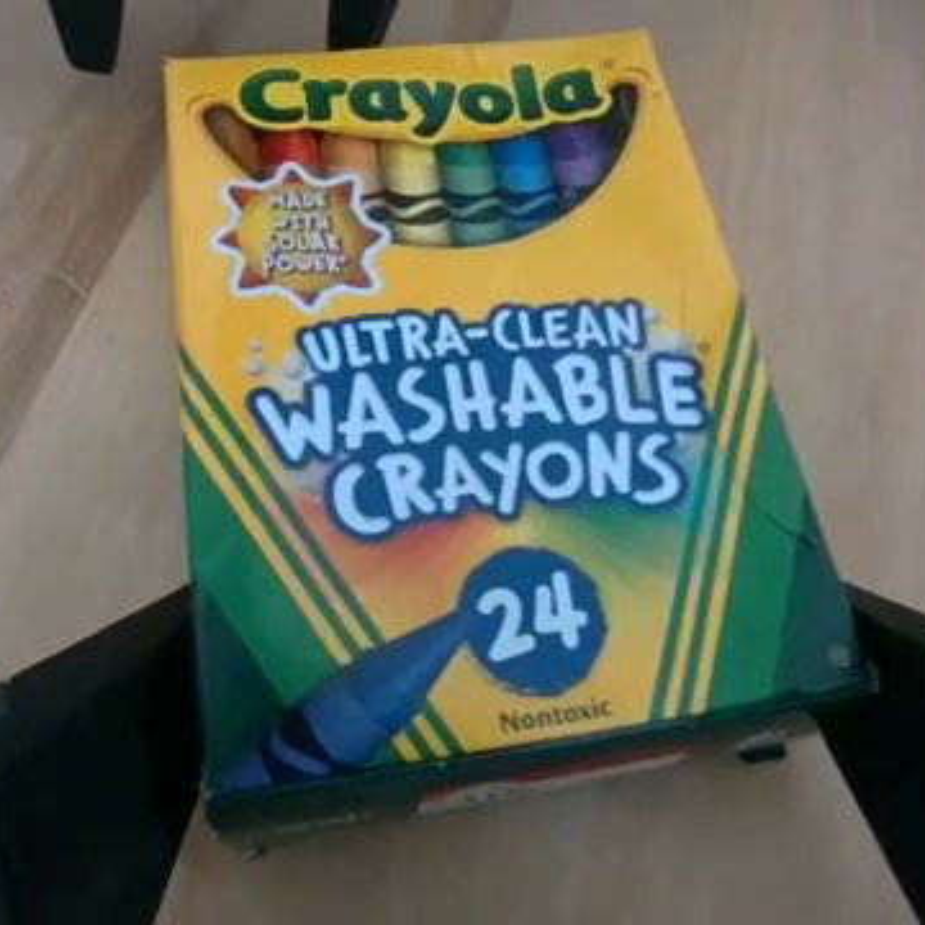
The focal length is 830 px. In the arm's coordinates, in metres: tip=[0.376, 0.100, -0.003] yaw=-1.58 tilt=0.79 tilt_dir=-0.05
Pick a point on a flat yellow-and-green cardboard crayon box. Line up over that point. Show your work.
Flat yellow-and-green cardboard crayon box: pixel (489, 422)
Where the gripper would land: (509, 608)
Gap right in the image ≈ -0.004 m
Gap up in the image ≈ 0.016 m
Image right, in the arm's axes = (cos(yaw), sin(yaw)) = (cos(-1.58), sin(-1.58)) = (-0.009, -1.000)
Image up, in the arm's axes = (-sin(yaw), cos(yaw)) = (1.000, -0.009)
Move = gap right · image right + gap up · image up = -0.004 · (-0.009, -1.000) + 0.016 · (1.000, -0.009) = (0.016, 0.004) m
Goal = tip + move = (0.376, 0.100) + (0.016, 0.004) = (0.392, 0.104) m
Distance to move = √(0.016² + 0.004²) = 0.016 m
Lined up before moving (within 0.02 m)? 0.016 < 0.02, so yes
